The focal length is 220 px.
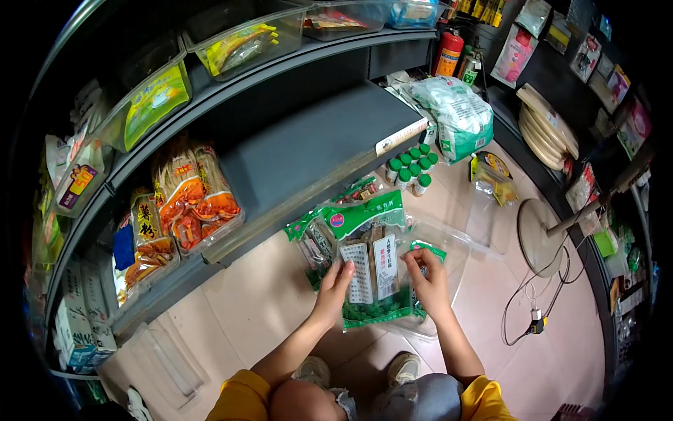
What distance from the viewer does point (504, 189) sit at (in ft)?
2.468

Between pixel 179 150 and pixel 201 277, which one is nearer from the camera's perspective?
pixel 179 150

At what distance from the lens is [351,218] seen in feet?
1.017

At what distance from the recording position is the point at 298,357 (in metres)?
0.280

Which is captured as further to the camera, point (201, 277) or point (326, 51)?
point (201, 277)

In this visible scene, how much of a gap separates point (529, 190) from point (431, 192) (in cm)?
62.7

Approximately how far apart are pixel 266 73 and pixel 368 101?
1.686ft

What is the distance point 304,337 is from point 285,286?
380 mm

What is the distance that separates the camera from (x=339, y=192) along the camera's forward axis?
29.67 inches

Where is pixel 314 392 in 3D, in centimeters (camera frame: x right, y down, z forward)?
(-3.2, 25.3, 22.2)

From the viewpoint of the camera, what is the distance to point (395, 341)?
1.828 feet

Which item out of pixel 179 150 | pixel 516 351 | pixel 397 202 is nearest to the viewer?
pixel 397 202

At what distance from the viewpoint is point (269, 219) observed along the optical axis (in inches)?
22.94

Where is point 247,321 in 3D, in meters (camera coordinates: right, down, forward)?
(-0.291, 0.358, 0.594)

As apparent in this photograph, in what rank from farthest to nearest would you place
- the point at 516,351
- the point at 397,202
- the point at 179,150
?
the point at 516,351 > the point at 179,150 > the point at 397,202

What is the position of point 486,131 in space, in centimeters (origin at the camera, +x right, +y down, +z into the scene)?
(66.9, -35.4, 75.4)

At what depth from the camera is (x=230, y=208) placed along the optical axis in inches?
17.66

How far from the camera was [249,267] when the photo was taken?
2.176ft

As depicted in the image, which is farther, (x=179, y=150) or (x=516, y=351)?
(x=516, y=351)

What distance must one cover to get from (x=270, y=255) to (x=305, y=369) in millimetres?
375

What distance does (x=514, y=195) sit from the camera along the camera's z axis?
0.752 m

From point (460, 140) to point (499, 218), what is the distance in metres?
0.367

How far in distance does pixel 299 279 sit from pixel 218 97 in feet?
1.806
